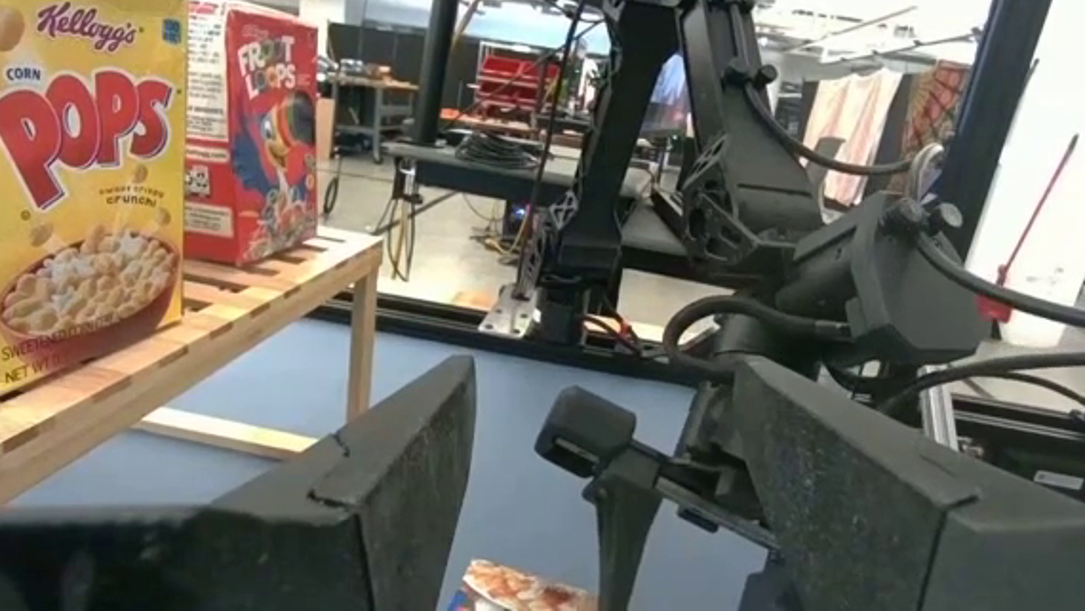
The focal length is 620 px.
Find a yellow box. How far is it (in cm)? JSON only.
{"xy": [61, 23], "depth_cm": 16.6}
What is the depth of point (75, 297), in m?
0.185
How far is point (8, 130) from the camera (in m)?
0.158
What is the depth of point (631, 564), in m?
0.270
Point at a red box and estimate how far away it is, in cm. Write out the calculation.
Position in the image: (252, 80)
Opposite edges: (251, 4), (251, 261)
Size in the image = 261 - 4 = 257 px
Real size ≈ 12.0 cm
Distance = focal length * real size / size in the image = 620 * 12.0 / 257 = 28.9 cm
